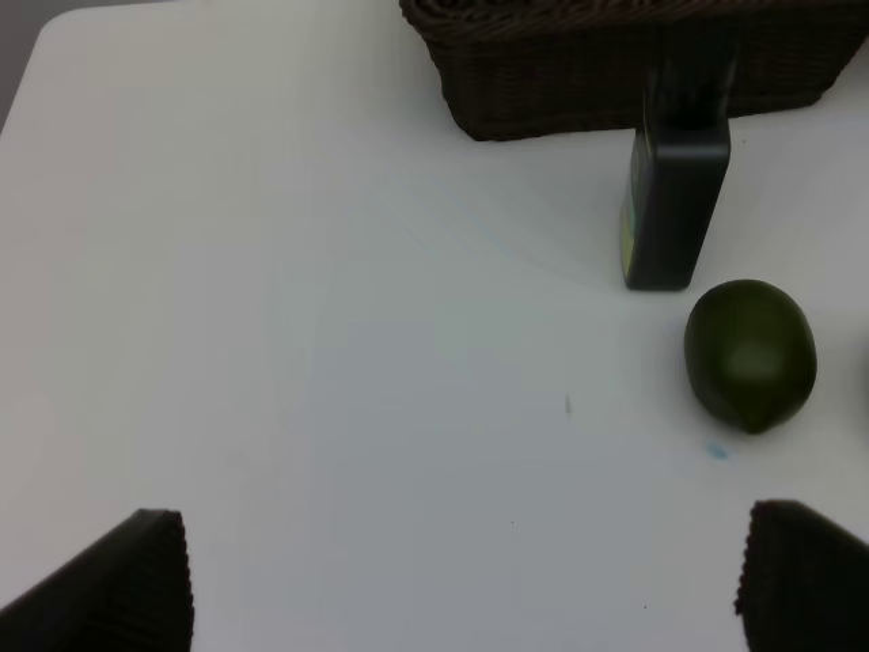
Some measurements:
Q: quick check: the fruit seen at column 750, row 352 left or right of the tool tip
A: For the fruit seen at column 750, row 352, it's right.
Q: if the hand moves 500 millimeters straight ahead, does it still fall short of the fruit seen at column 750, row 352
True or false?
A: False.
